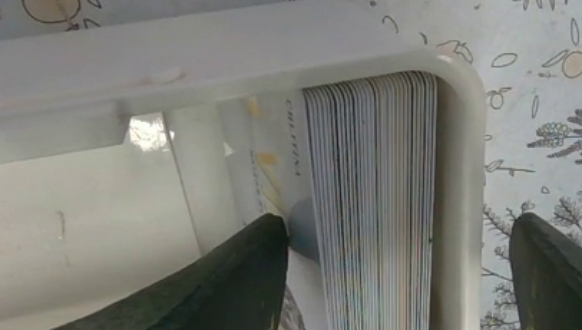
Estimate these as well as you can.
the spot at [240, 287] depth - 0.11 metres
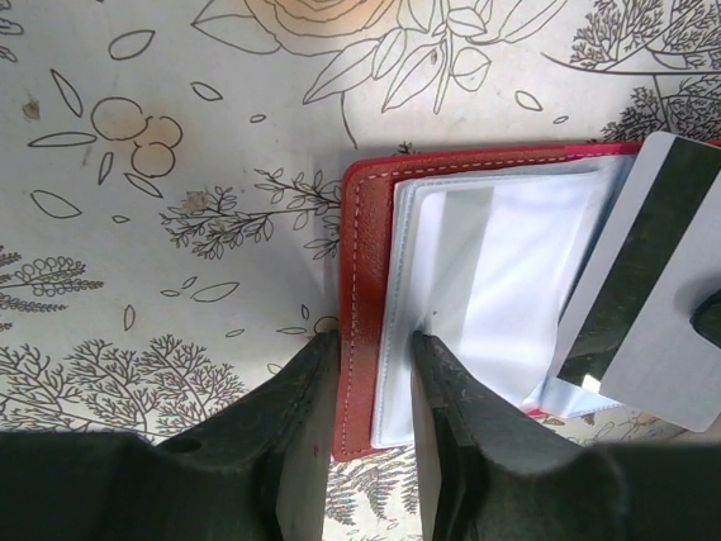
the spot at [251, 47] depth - 0.11 metres
